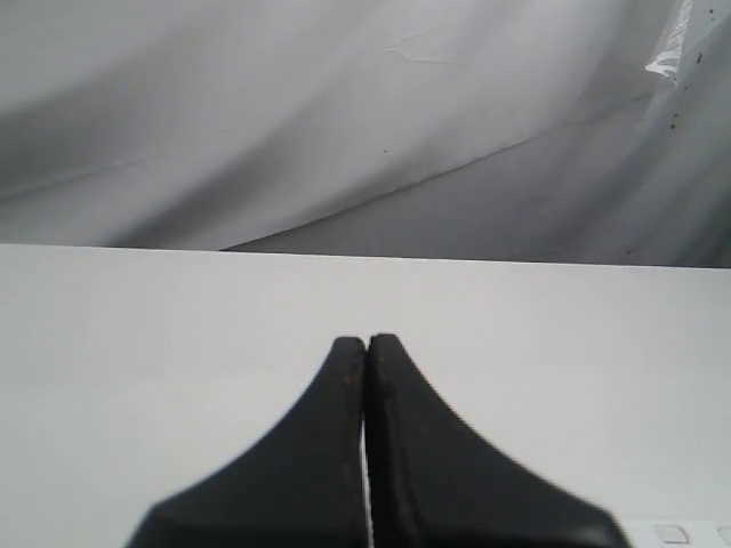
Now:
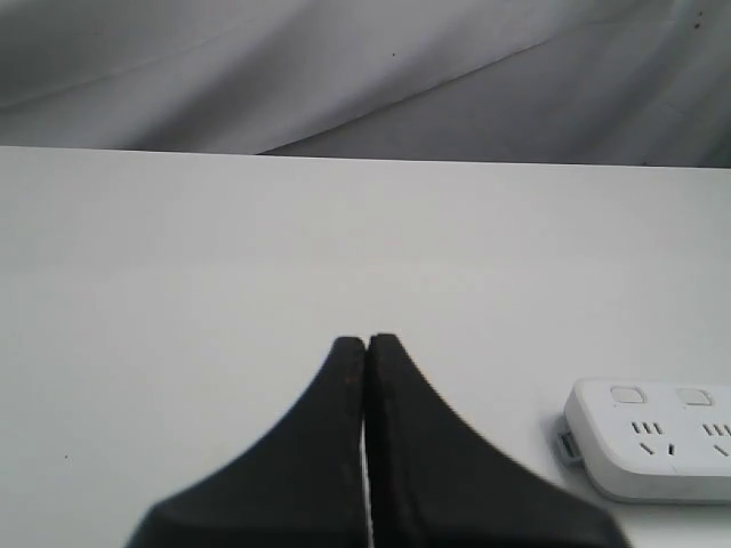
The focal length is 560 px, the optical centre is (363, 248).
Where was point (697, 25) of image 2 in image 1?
[672, 126]
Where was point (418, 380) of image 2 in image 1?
on the gripper
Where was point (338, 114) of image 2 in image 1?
[331, 205]
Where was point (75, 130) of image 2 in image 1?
[72, 220]
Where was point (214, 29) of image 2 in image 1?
[213, 127]
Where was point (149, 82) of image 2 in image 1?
[147, 176]
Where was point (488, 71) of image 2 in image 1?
[475, 166]
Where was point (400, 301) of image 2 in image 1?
hidden
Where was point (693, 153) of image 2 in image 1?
[675, 243]
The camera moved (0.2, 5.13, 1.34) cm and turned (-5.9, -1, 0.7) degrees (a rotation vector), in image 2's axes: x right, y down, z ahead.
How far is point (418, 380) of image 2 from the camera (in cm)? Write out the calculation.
Match in image 1: it moves with the camera, so can't triangulate
Depth ≈ 9.6 cm
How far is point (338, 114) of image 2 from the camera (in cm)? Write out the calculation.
Match in image 1: (331, 205)
Lens distortion: small
Without the rotation = (331, 205) rotated by (5.9, 1, -0.7) degrees = (340, 147)
Parallax in y = 147 - 114 = 33 px
Pixels from centre = 147 - 248 = -101 px
Depth = (focal length × move down - pixels from centre × move ahead) / parallax = (560 × 5.13 - (-101) × 1.34) / 33 = (2872.8 - (-135.34)) / 33 = 3008.14 / 33 = 91.2 cm
